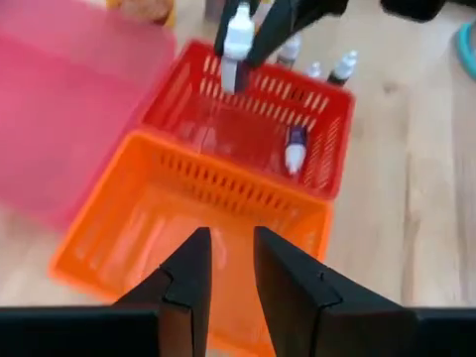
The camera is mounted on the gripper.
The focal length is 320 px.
measured fingertip distance to the red basket at (248, 125):
215 mm
side shift to align with the orange basket at (178, 214):
left 28 mm
the orange basket at (178, 214) axial distance ahead of gripper:
139 mm
